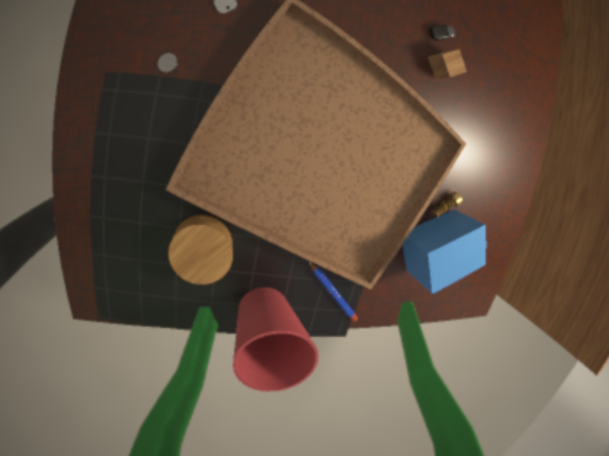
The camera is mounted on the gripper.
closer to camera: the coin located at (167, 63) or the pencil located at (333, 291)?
The coin
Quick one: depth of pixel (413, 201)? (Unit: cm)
34.9 cm
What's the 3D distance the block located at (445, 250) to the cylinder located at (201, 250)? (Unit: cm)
26.0 cm
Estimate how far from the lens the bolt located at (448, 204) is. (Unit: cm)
35.2 cm
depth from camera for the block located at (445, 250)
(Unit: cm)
31.5 cm
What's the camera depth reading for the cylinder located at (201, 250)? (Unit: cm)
28.1 cm
